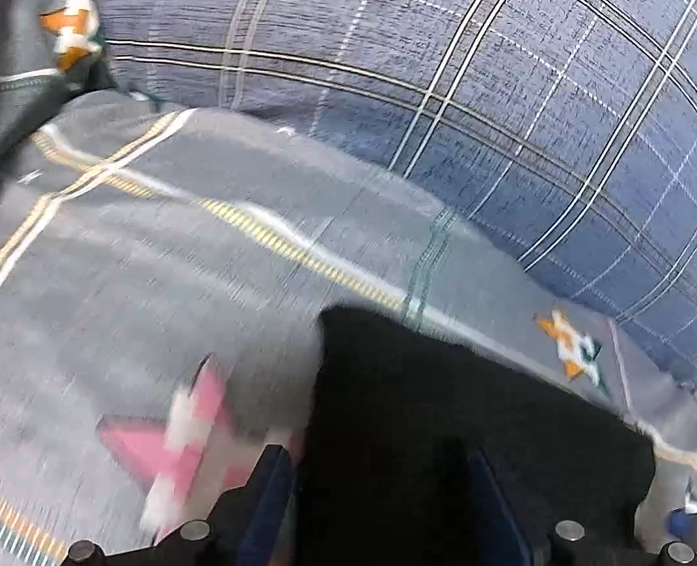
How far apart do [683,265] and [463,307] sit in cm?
29.9

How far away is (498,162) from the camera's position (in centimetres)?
31.1

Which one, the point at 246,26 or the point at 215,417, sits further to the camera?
the point at 246,26

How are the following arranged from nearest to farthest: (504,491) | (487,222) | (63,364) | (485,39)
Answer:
(504,491), (63,364), (485,39), (487,222)

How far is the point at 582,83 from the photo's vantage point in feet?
0.86

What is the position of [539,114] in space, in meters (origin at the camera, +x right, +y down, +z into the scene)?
(0.150, -0.145, 0.282)

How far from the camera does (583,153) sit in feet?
0.96

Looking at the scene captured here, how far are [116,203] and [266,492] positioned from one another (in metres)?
0.20

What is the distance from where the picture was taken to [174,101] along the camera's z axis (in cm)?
30.2

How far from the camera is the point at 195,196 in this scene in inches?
9.31

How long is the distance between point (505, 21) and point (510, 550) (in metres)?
0.33

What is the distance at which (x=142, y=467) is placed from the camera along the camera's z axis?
0.14 m

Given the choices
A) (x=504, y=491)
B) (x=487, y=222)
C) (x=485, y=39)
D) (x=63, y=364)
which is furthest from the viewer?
(x=487, y=222)

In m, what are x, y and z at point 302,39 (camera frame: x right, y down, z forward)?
(-0.038, -0.189, 0.266)

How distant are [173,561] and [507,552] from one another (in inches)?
2.86

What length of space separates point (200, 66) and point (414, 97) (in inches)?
6.90

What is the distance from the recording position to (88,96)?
0.26 meters

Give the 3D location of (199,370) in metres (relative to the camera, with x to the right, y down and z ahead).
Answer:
(-0.070, 0.038, 0.173)

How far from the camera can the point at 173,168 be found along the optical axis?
0.25 metres

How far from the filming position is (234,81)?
0.29m

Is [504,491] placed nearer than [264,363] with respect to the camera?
Yes

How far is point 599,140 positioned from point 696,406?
42.8 cm

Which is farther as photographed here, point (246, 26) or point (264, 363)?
point (246, 26)
